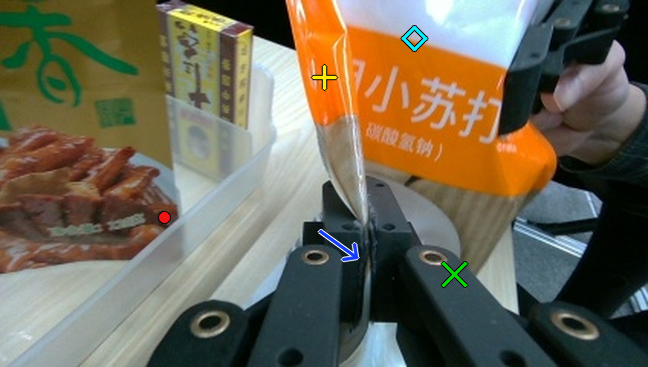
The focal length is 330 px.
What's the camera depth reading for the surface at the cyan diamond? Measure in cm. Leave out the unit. 12.4
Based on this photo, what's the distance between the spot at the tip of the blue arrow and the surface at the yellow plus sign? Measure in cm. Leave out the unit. 4.8
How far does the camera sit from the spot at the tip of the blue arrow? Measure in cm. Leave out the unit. 8.1
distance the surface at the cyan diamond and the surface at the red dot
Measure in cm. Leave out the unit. 15.9
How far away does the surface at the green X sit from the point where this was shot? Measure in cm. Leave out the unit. 6.5
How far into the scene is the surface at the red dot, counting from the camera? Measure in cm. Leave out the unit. 18.8
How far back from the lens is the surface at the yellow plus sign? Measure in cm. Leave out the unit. 8.9
